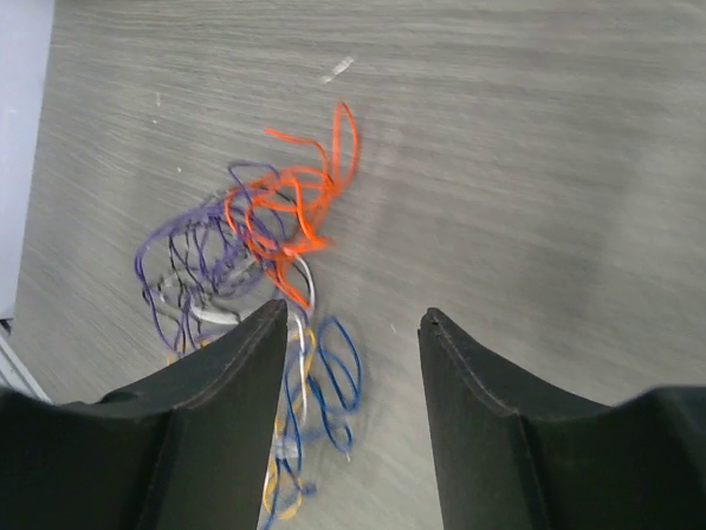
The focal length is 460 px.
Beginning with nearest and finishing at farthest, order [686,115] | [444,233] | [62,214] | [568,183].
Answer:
1. [686,115]
2. [568,183]
3. [444,233]
4. [62,214]

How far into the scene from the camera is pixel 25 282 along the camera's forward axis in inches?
21.27

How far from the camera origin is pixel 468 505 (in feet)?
0.268

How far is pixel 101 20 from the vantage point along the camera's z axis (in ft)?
1.401

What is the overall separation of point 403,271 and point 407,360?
0.044 m

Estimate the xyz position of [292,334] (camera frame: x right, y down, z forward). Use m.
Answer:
(-0.036, 0.041, 0.278)

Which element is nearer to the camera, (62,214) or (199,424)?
(199,424)

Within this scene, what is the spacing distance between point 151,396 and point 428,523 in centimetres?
19.3

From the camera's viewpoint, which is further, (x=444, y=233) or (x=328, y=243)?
(x=328, y=243)

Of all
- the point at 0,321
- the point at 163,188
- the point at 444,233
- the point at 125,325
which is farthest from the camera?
the point at 0,321

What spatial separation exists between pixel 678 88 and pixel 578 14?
49mm

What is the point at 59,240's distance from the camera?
483 mm

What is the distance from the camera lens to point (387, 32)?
236 millimetres

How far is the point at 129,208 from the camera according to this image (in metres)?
0.395

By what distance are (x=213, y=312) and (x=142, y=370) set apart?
11.0 centimetres

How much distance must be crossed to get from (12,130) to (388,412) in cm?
58.4

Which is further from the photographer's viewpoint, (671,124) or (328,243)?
(328,243)

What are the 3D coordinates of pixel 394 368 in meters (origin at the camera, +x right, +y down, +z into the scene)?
(0.021, 0.052, 0.234)

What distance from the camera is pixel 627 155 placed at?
0.170 m

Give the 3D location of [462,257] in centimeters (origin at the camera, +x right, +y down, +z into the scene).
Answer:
(5.0, -0.4, 21.1)

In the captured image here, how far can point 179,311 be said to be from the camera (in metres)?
0.349

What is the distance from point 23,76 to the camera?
21.45 inches
